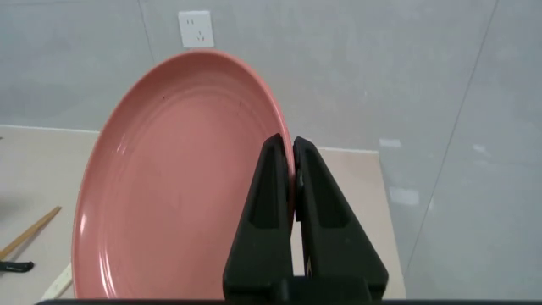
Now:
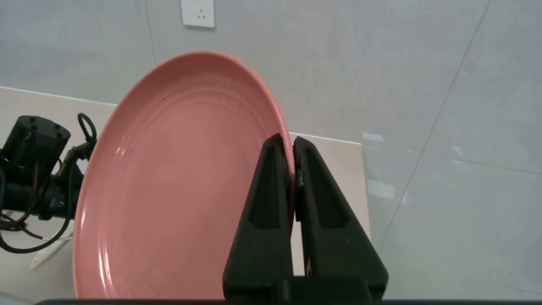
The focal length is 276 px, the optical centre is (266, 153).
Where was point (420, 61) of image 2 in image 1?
[431, 58]
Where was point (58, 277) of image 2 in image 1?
out of view
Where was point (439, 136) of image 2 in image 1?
[461, 135]
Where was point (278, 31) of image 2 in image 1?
[278, 44]
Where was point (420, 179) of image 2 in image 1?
[445, 183]
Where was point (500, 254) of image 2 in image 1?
out of view
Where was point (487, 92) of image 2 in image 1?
[509, 83]
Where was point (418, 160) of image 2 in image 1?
[441, 163]
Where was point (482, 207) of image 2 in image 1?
[520, 209]
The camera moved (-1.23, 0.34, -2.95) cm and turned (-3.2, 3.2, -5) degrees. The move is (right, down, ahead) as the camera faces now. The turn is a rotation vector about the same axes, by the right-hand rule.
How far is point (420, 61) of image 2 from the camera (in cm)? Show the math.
Match in image 1: (431, 58)
Lens distortion: small
Corrected for the turn = (431, 58) rotated by (3.2, -3.2, 5) degrees = (422, 58)
Disparity in y = 58 - 61 = -3 px, too small to triangulate
Estimated depth ≈ 62.1 cm
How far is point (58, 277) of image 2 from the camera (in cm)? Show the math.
Match in image 1: out of view, so can't triangulate
Estimated depth ≈ 42.4 cm
